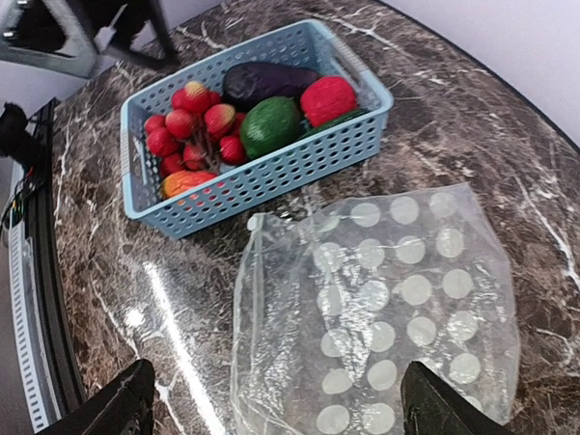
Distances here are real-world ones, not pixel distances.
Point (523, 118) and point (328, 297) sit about 35.8 centimetres from each other.
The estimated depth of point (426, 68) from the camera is 43.0 centimetres.
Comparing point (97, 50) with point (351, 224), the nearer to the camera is point (97, 50).
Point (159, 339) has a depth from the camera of 33.0 centimetres.
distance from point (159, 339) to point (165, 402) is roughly 7.1 centimetres
